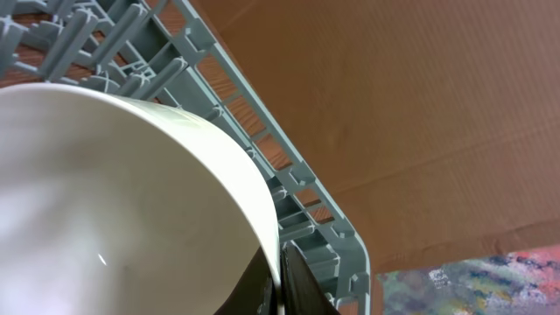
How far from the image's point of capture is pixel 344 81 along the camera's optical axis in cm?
47.4

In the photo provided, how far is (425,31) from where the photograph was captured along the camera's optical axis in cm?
40.4

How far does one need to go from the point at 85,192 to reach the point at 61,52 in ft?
0.515

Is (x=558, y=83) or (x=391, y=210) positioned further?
(x=391, y=210)

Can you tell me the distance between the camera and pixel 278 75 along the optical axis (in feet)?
1.679

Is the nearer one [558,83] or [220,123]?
[220,123]

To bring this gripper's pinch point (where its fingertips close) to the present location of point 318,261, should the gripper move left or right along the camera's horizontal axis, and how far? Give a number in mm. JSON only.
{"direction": "right", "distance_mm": 56}

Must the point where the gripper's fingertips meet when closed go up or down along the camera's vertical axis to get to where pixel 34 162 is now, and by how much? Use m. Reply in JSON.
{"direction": "up", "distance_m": 0.033}

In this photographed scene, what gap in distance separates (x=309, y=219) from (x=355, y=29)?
0.296 meters

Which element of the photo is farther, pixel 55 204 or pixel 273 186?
pixel 273 186

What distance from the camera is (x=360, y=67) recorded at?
17.94 inches

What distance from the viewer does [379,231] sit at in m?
0.567

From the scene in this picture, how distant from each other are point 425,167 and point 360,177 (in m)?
0.112

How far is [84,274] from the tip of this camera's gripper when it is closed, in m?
0.083

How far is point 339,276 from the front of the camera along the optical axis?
1.196 ft

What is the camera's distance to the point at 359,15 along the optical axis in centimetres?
42.7

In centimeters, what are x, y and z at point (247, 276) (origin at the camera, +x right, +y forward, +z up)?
(-0.8, 7.0, -3.0)

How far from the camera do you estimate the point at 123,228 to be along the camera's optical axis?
121 mm

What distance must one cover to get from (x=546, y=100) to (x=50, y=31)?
577 mm

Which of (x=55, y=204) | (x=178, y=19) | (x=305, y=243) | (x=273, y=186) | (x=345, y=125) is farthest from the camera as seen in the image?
(x=345, y=125)

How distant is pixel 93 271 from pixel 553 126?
550mm

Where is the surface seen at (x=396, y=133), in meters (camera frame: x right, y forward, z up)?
(0.201, 0.477, 0.038)

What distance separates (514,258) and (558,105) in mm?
275

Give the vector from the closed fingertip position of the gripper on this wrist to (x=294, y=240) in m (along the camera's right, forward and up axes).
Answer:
(0.023, 0.289, -0.079)

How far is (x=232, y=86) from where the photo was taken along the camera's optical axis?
303 millimetres

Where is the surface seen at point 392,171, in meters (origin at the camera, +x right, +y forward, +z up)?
(0.206, 0.507, -0.028)

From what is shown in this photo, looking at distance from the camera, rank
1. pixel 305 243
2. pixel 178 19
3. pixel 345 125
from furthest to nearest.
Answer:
pixel 345 125 → pixel 305 243 → pixel 178 19
